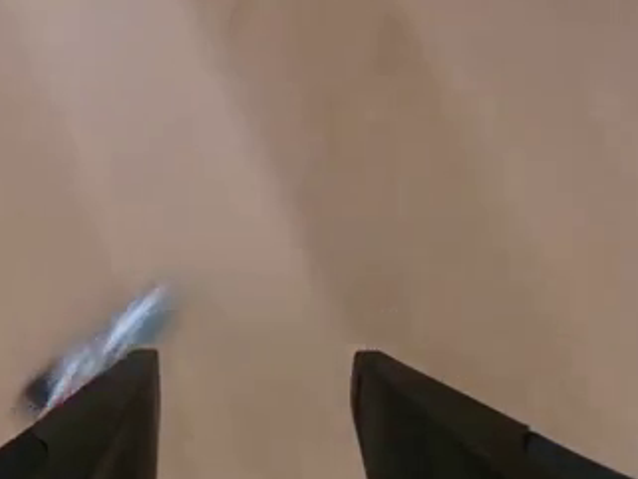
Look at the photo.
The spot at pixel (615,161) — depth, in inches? Close to 6.8 in.
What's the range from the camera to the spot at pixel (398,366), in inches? It's 3.9 in away.
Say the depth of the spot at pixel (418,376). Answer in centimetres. 9.3 cm, roughly.
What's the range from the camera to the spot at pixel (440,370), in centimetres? Estimated at 16.4 cm.
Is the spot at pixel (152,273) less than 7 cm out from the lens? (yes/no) No
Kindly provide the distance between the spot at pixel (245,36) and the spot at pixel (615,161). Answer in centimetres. roughly 9.8 cm
